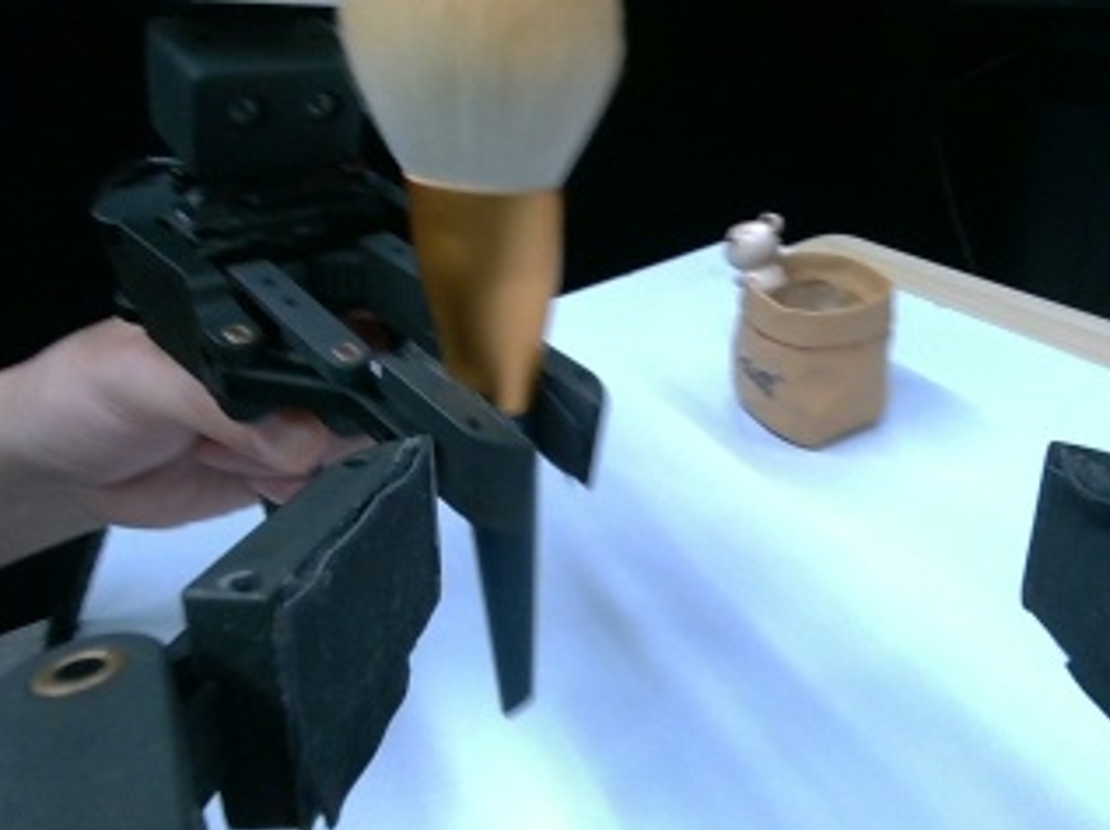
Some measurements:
Please tell me how long the small tan pouch is. Use inches. A rough figure will do. Roughly 4 inches.
Work out whether the gold ferrule or the makeup brush located at (x=484, y=75) is the more distant one. The gold ferrule.
the small tan pouch broader than 1.4 inches Yes.
What distance separates the small tan pouch from the camera, in inches? A rough figure will do. Roughly 14 inches.
